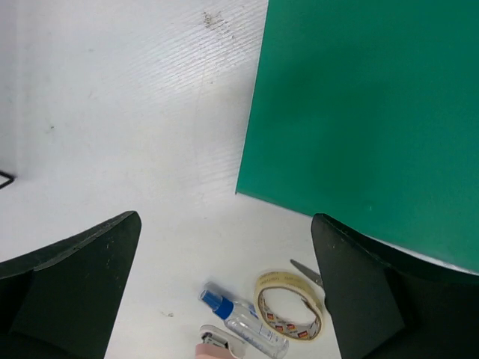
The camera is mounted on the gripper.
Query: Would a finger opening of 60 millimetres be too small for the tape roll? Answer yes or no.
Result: Yes.
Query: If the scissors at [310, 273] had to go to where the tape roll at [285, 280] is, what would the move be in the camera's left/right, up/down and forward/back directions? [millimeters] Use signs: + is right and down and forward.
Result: -29, 7, -4
